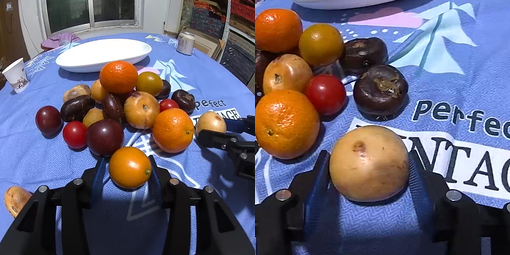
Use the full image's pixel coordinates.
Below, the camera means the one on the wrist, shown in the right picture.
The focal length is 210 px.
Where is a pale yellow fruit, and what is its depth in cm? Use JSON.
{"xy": [369, 163], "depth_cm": 9.8}
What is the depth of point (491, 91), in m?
0.153
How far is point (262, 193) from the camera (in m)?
0.126
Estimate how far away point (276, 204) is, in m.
0.068
